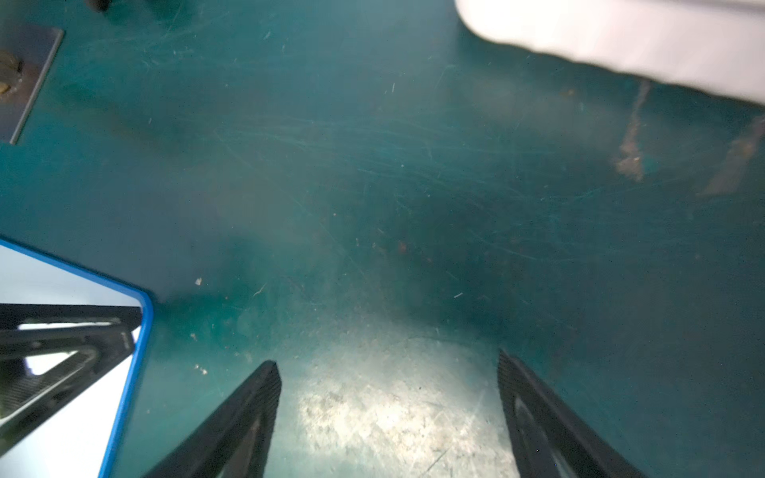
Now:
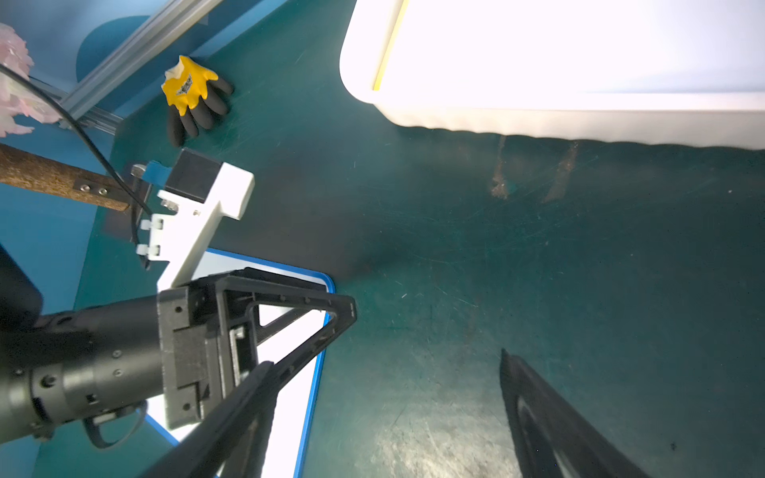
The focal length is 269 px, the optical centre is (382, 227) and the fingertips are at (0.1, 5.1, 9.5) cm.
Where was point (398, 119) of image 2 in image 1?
[487, 24]
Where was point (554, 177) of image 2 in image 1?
[721, 161]
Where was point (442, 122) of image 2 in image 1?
[573, 37]
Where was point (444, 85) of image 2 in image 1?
out of view
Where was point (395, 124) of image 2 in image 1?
[472, 35]
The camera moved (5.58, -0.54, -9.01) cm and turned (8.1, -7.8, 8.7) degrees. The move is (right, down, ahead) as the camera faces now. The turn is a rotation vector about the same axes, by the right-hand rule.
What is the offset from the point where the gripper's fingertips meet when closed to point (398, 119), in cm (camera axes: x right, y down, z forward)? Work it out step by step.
In image 1: (487, 24)
Lens distortion: small
With the camera's turn undone = (487, 24) rotated by (-8.1, 7.8, -8.7) degrees = (490, 54)
Parallax in x = 490 - 398 = 92 px
Pixels from centre = 490 - 382 = 108 px
Depth = (focal length * move right - pixels from centre * move ahead) / parallax = (269 * 5.58 - 108 * (-9.01)) / 92 = (1501.02 - (-973.08)) / 92 = 2474.1 / 92 = 26.9 cm
Right of the camera ~ 1.6 cm
Down from the camera ~ -10.0 cm
Offset = (right, down, depth) - fingertips = (1.6, -10.0, 26.9) - (0.1, 5.1, 9.5) = (1.5, -15.1, 17.4) cm
Between the fingers? no
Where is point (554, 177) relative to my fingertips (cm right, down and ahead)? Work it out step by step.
In image 1: (721, 161)
Lens distortion: small
With the camera's turn undone = (721, 161) rotated by (-8.1, 7.8, -8.7) degrees = (802, 130)
Parallax in x = 802 - 554 = 248 px
Pixels from centre = 802 - 382 = 420 px
Depth = (focal length * move right - pixels from centre * move ahead) / parallax = (269 * 5.58 - 420 * (-9.01)) / 248 = (1501.02 - (-3784.2)) / 248 = 5285.22 / 248 = 21.3 cm
Right of the camera ~ 13.6 cm
Down from the camera ~ -3.7 cm
Offset = (right, down, depth) - fingertips = (13.6, -3.7, 21.3) - (0.1, 5.1, 9.5) = (13.5, -8.8, 11.8) cm
Between the fingers? no
